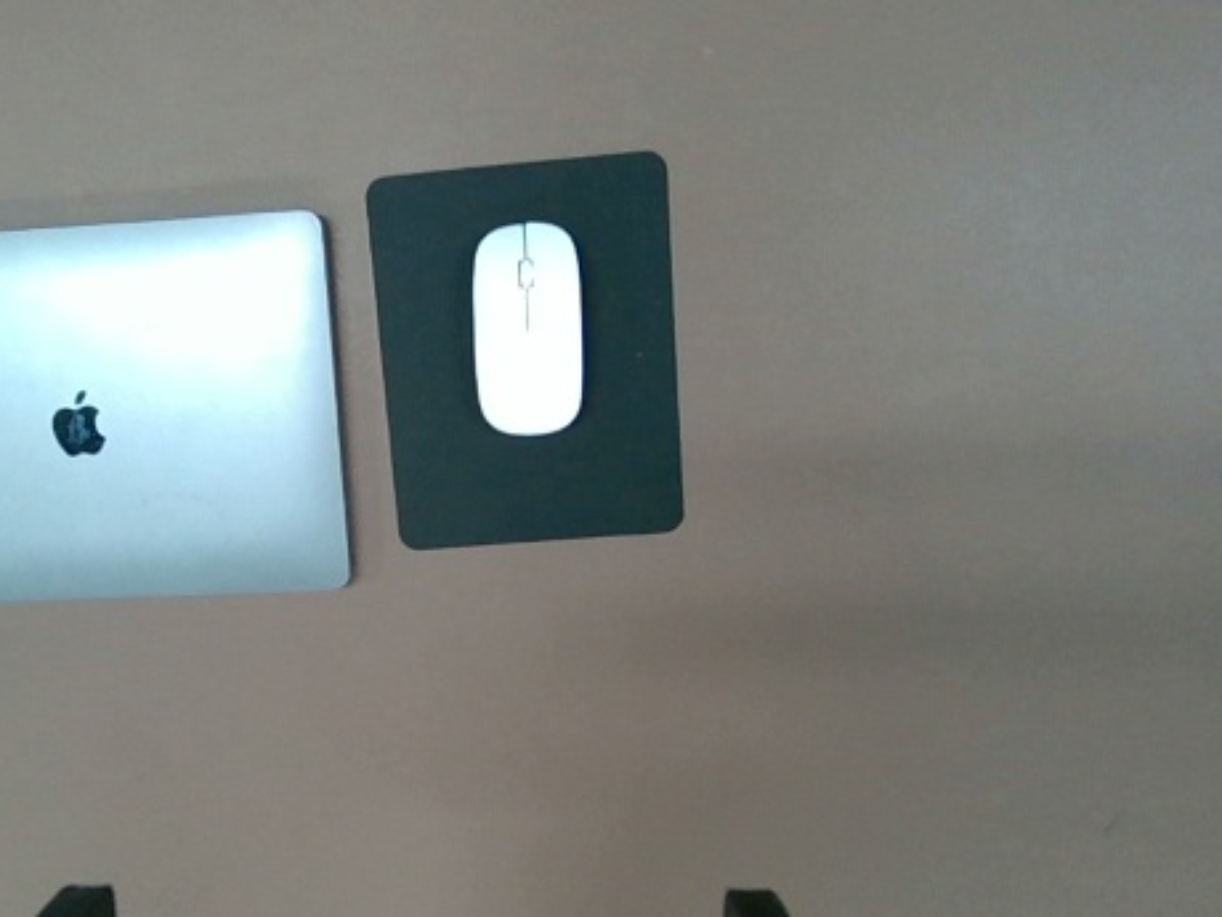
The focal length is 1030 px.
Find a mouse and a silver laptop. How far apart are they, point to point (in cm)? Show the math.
Mouse: pixel (524, 296), depth ~ 56.6 cm
Silver laptop: pixel (70, 410), depth ~ 58.8 cm
Offset across the image ~ 26.6 cm
Depth offset = 58.8 - 56.6 = 2.2 cm
Total distance = sqrt(offset across the image**2 + depth offset**2) = sqrt(26.6**2 + 2.2**2) = 26.7 cm
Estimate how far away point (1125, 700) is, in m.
0.601
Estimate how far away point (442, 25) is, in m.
0.543
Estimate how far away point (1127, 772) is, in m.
0.610
